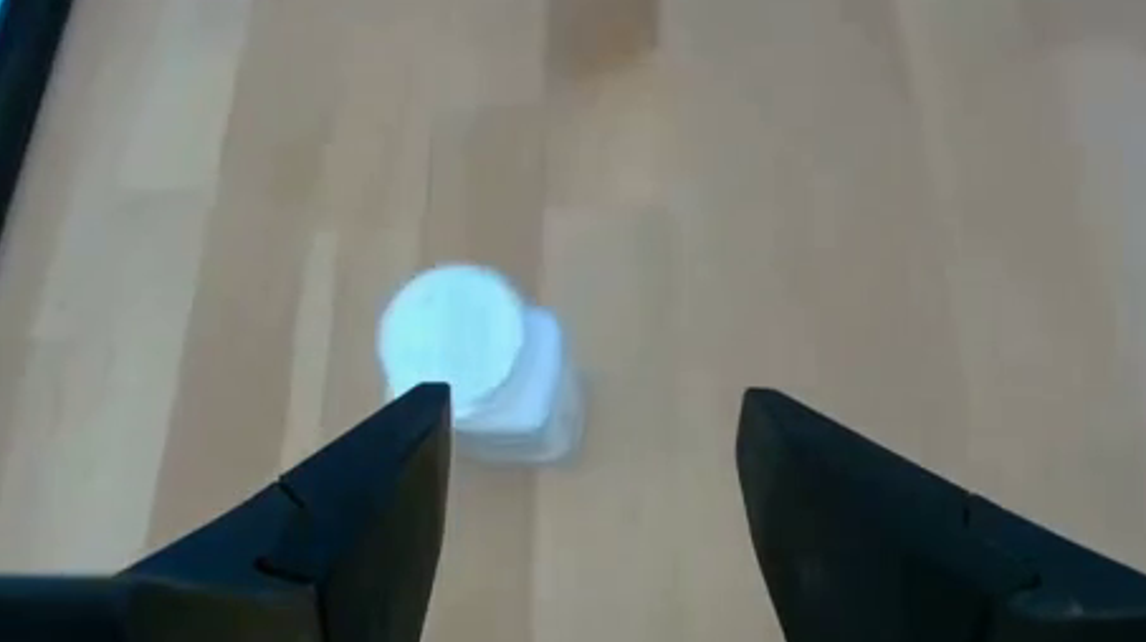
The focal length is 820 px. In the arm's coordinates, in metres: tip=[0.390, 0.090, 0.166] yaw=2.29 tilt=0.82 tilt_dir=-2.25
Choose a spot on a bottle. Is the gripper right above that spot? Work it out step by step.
Bottle: pixel (464, 357)
Spot straight below the gripper: (653, 575)
Error right in the image ≈ -0.042 m
Error up in the image ≈ 0.045 m
Image right, in the arm's axes = (cos(yaw), sin(yaw)) = (cos(2.29), sin(2.29)) = (-0.659, 0.752)
Image up, in the arm's axes = (-sin(yaw), cos(yaw)) = (-0.752, -0.659)
Move = error right × image right + error up × image up = -0.042 × (-0.659, 0.752) + 0.045 × (-0.752, -0.659) = (-0.006, -0.061) m
Target = tip + move = (0.390, 0.090) + (-0.006, -0.061) = (0.384, 0.029) m
Distance to move = √((-0.006)² + (-0.061)²) = 0.061 m
Lined up (within 0.02 m)? 0.061 ≥ 0.02, so no
